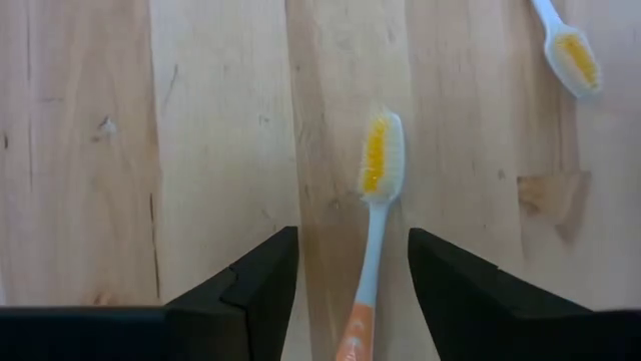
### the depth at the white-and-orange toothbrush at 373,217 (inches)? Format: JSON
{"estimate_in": 4.6}

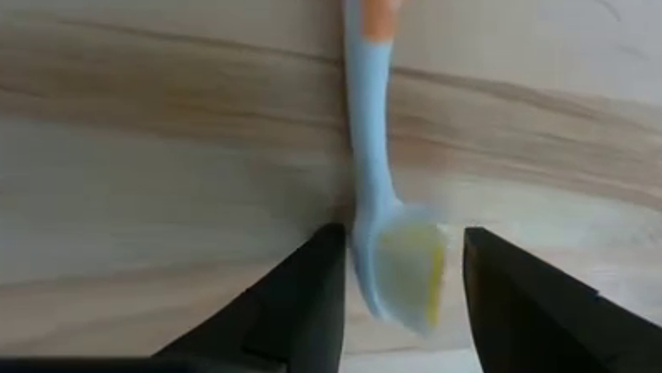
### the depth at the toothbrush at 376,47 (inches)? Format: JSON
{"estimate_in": 3.1}

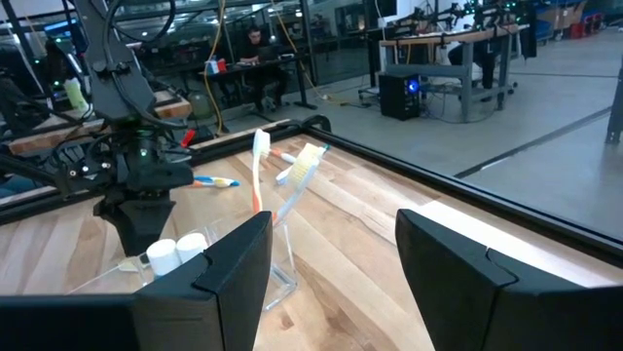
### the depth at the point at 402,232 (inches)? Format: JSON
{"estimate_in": 4.3}

